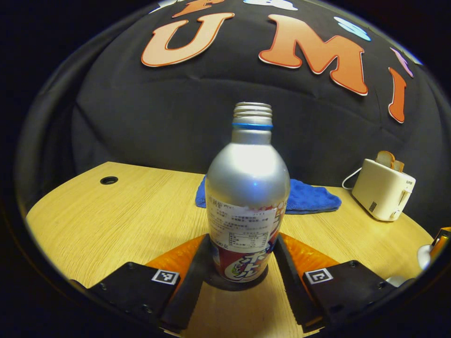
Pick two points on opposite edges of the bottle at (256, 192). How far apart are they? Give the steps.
Real size: about 5.2 cm
Endpoints: (205, 192), (289, 192)
Size in the image = 289 - 205 = 84 px
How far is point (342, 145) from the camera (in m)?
0.422
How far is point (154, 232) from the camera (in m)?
0.166
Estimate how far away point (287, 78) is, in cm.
32.0
